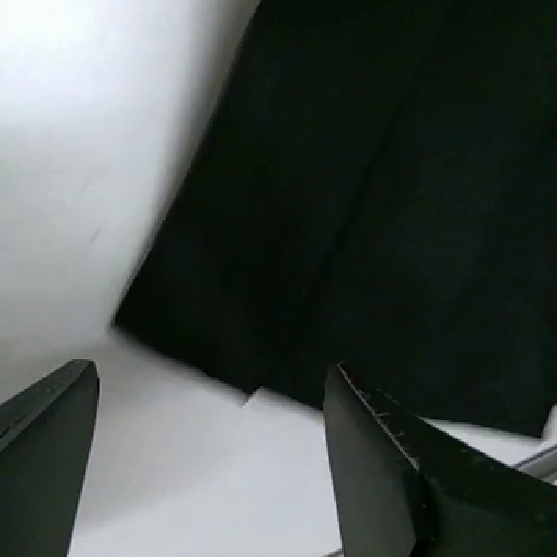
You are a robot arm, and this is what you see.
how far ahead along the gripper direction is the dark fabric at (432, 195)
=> 8 centimeters
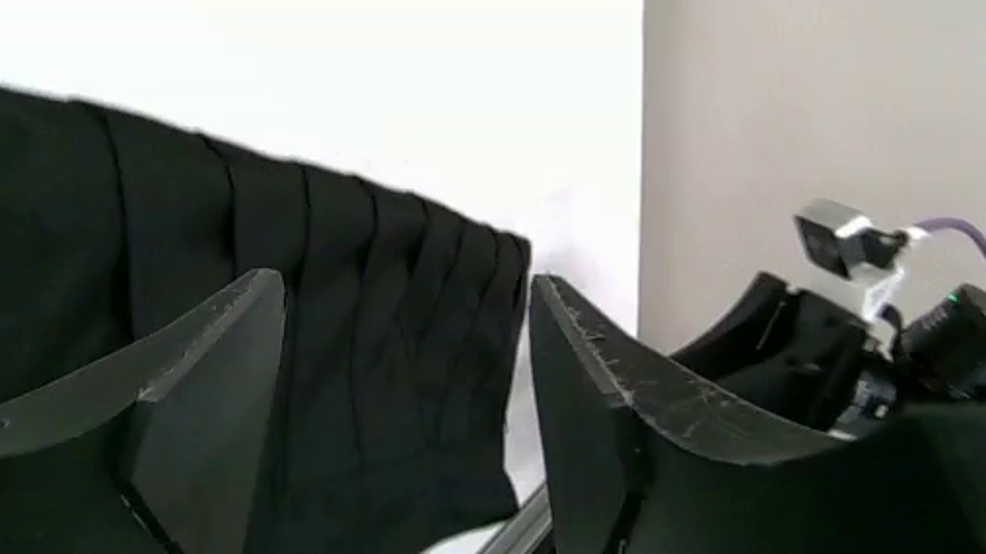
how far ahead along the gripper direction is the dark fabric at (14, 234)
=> 6 centimeters
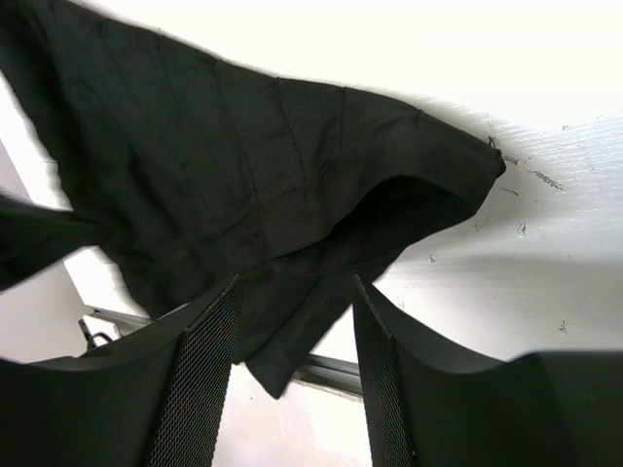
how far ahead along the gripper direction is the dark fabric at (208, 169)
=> 15 centimeters
